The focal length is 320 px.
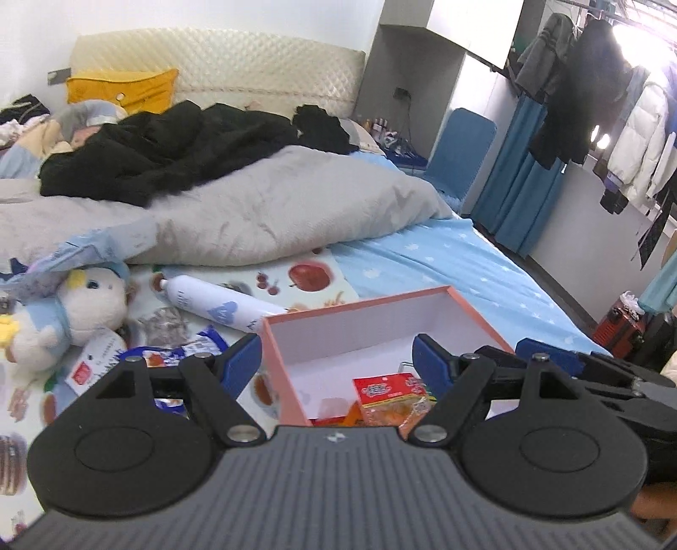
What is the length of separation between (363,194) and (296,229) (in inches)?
8.64

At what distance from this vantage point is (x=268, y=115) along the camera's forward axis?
96.9cm

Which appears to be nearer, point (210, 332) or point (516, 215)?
point (210, 332)

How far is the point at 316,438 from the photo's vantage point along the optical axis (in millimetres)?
58

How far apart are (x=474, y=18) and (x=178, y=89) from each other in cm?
179.2

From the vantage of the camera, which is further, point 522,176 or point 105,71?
point 522,176

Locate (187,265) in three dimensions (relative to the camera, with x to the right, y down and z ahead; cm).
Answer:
(-30.1, -0.1, 58.5)

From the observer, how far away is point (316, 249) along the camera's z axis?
2.410 ft

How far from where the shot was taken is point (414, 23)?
4.493ft

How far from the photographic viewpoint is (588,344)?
0.669 meters

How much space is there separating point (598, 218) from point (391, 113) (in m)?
1.697

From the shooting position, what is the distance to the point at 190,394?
76 millimetres

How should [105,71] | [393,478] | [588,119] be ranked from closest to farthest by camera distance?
[393,478]
[588,119]
[105,71]

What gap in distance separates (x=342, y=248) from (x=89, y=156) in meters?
0.666

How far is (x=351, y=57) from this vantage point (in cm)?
172.1

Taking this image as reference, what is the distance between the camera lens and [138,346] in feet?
1.367

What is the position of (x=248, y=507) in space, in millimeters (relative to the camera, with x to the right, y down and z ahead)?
(-15, 40, 39)

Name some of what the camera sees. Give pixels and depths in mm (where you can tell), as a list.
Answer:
- small white packet [95, 360]: 345 mm
- plush toy [71, 308]: 330 mm
- grey duvet [262, 215]: 670 mm
- pink-rimmed white box [360, 311]: 466 mm
- blue snack packet [169, 358]
- white spray can [216, 306]: 473 mm
